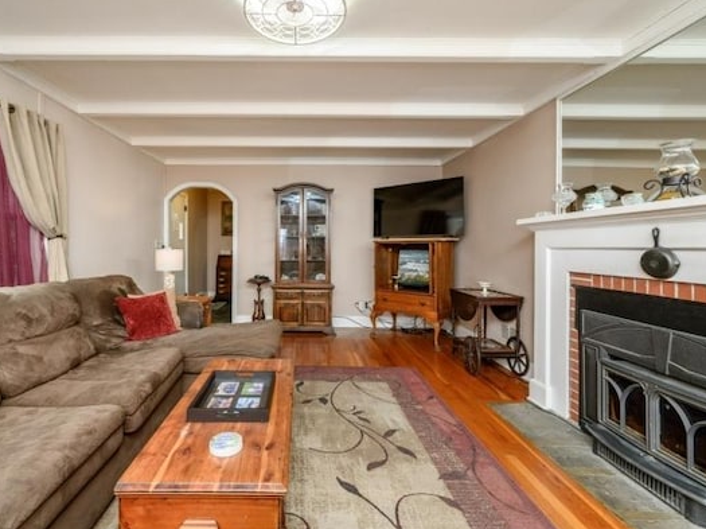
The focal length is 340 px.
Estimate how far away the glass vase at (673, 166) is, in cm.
173.3
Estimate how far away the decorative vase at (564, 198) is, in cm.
244.5
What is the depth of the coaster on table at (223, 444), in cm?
121.5
